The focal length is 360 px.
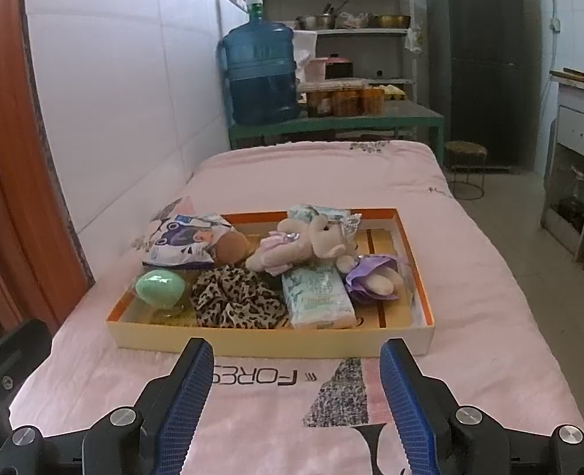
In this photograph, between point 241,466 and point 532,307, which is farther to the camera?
point 532,307

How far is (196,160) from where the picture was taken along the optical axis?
36.09 inches

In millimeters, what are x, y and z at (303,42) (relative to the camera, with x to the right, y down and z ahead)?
(48, -905, 1496)

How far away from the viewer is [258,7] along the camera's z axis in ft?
3.715

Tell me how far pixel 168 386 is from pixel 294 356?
220 mm

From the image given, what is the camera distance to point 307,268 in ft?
1.165

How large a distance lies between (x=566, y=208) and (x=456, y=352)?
154.3 centimetres

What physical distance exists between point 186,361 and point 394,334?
211mm

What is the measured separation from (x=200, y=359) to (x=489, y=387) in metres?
0.243

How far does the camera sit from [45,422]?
9.12 inches

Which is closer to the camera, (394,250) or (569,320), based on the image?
(394,250)

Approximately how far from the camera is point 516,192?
1852 mm

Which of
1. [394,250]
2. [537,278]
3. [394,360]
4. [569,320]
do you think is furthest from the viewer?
[537,278]

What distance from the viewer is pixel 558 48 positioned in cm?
156.9

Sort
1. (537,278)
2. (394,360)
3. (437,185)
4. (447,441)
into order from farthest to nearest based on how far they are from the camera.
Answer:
(537,278) → (437,185) → (394,360) → (447,441)

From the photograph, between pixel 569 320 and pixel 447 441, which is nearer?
pixel 447 441

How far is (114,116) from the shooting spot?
50.6cm

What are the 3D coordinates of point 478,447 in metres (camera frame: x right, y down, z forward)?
(0.040, 0.045, 0.060)

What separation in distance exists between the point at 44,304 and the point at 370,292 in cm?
37.1

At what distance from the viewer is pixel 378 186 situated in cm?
62.5

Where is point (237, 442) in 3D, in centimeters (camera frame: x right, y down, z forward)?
(-4.0, 14.6, 22.6)

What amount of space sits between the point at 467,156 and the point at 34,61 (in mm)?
1955

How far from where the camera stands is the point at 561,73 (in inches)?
42.12
